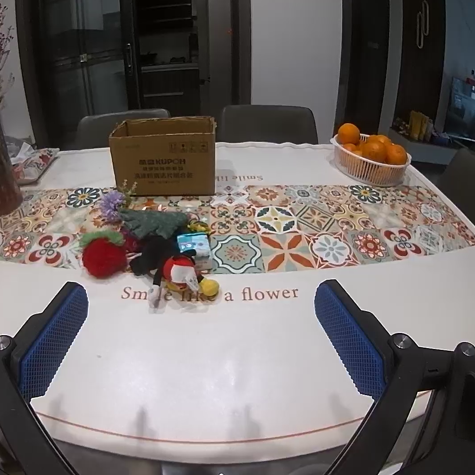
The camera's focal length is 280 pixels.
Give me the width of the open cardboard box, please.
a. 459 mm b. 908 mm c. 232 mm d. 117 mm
c. 232 mm
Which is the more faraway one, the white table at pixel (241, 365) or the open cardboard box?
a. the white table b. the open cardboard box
b. the open cardboard box
